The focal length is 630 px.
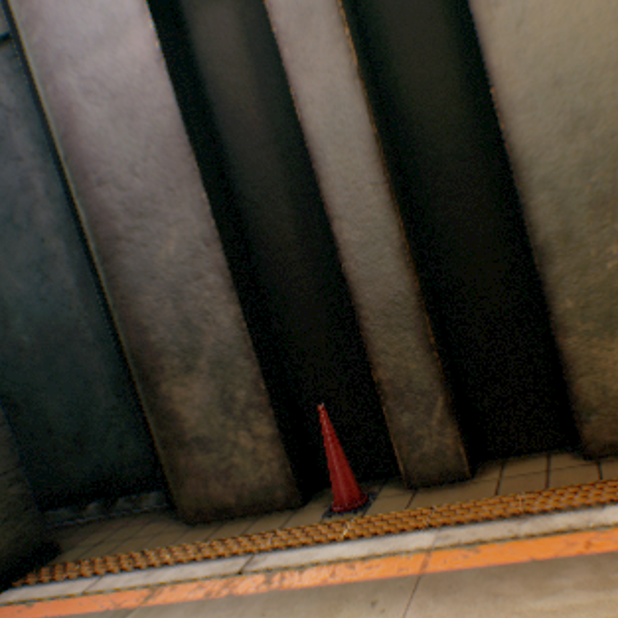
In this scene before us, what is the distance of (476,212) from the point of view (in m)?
4.68

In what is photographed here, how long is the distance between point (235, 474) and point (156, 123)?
2.91 meters

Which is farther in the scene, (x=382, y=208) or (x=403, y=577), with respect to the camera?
(x=382, y=208)

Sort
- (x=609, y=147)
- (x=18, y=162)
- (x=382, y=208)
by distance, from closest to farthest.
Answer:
1. (x=609, y=147)
2. (x=382, y=208)
3. (x=18, y=162)

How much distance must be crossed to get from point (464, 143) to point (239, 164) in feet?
6.07

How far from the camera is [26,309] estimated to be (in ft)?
23.2

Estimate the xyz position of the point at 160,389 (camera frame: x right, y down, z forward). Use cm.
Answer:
(-124, 71, 552)

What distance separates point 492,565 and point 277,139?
3.57 m

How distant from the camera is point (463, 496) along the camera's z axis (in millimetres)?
4323

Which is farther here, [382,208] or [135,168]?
[135,168]

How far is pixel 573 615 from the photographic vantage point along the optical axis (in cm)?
264

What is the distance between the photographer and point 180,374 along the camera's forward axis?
542 cm

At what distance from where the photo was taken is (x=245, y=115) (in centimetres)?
528

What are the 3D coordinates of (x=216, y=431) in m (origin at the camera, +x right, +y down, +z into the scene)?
(-0.76, 1.05, 5.37)

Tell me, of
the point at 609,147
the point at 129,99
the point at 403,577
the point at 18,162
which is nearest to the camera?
the point at 403,577

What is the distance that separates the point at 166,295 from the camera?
5.36m

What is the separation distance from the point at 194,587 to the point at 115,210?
9.97 ft

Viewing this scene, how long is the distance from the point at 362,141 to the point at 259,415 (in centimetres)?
230

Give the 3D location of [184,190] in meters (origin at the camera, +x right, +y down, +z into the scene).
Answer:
(-0.95, -0.92, 5.17)

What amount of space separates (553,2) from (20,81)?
5.14m

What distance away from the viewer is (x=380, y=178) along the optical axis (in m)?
4.55

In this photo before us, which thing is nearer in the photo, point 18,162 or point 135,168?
point 135,168

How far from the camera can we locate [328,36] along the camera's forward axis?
15.0 feet
